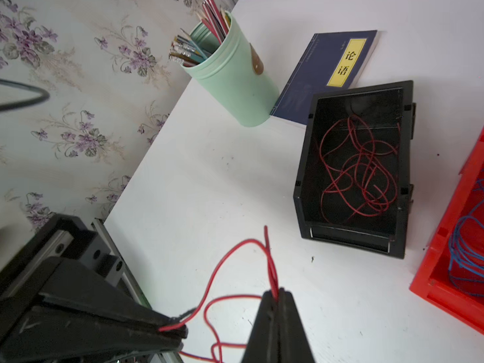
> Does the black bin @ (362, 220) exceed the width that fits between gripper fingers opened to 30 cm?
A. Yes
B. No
B
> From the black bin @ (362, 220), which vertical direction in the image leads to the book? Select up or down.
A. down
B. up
B
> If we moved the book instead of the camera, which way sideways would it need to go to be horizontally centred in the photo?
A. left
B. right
A
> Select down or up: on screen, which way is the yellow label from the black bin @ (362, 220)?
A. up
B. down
A
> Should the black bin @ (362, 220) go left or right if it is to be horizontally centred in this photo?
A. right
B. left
B
